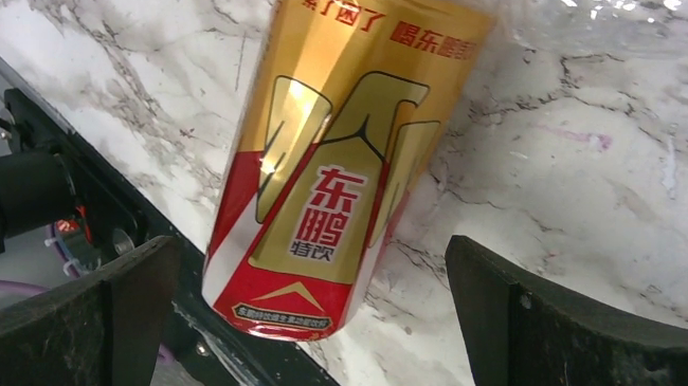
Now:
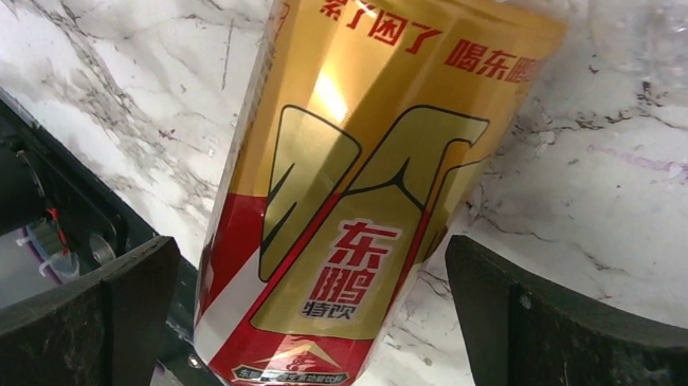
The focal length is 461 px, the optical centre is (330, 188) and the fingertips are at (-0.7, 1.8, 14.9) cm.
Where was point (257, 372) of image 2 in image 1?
[253, 311]
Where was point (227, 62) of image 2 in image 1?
[240, 68]
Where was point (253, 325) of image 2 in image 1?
[251, 262]
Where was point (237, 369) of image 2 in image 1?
[237, 307]
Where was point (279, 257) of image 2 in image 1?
[272, 200]
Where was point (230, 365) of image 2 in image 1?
[231, 302]
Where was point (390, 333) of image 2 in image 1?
[374, 304]
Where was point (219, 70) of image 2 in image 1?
[233, 74]
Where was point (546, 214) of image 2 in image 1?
[499, 184]
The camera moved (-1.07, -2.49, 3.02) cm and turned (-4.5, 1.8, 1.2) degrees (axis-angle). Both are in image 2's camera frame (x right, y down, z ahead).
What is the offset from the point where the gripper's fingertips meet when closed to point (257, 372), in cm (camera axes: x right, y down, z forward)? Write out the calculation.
In image 1: (253, 311)
Lens distortion: small
Corrected for the turn = (253, 311) rotated by (4.5, -1.8, -1.2) degrees = (242, 275)
Shift in y = 275 - 372 = -97 px
Pixels from centre = 275 - 188 = 87 px
Depth = (focal length · move down - pixels from centre · move ahead) / shift = (461 · (-2.49) - 87 · 3.02) / (-97) = (-1147.89 - 262.74) / (-97) = -1410.63 / (-97) = 14.5 cm
Right of the camera = (x - centre x) · depth / focal length = (257 - 330) · 14.5 / 461 = -2.3 cm
Down from the camera = (y - centre y) · depth / focal length = (372 - 188) · 14.5 / 461 = 5.8 cm
From the fingertips = (right, down, depth) - fingertips = (-2.3, 5.8, 14.5) - (-0.7, 1.8, 14.9) = (-1.6, 4.0, -0.4) cm
Between the fingers? no
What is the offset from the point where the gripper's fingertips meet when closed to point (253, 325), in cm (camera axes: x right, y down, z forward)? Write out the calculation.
In image 1: (251, 262)
Lens distortion: small
Corrected for the turn = (251, 262) rotated by (4.5, -1.8, -1.2) degrees = (238, 227)
Shift in y = 227 - 325 = -98 px
Pixels from centre = 227 - 188 = 39 px
Depth = (focal length · move down - pixels from centre · move ahead) / shift = (461 · (-2.49) - 39 · 3.02) / (-98) = (-1147.89 - 117.78) / (-98) = -1265.67 / (-98) = 12.9 cm
Right of the camera = (x - centre x) · depth / focal length = (253 - 330) · 12.9 / 461 = -2.2 cm
Down from the camera = (y - centre y) · depth / focal length = (325 - 188) · 12.9 / 461 = 3.8 cm
From the fingertips = (right, down, depth) - fingertips = (-2.2, 3.8, 12.9) - (-0.7, 1.8, 14.9) = (-1.5, 2.0, -2.0) cm
Between the fingers? maybe
